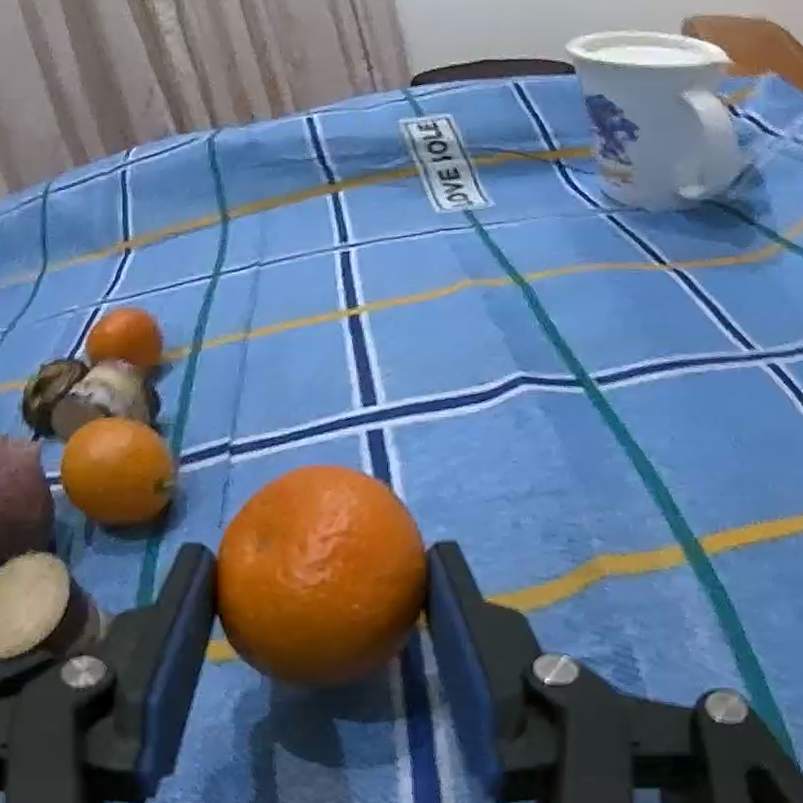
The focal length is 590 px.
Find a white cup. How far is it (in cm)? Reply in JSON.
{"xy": [669, 151], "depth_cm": 26.2}
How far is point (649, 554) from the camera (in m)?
0.127
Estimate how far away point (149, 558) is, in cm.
17.7
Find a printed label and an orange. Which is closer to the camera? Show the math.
Printed label: at (437, 151), depth ~ 36.4 cm
Orange: at (319, 583), depth ~ 10.1 cm
Comparison: 10.1 < 36.4
Answer: orange
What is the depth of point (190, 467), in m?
0.207
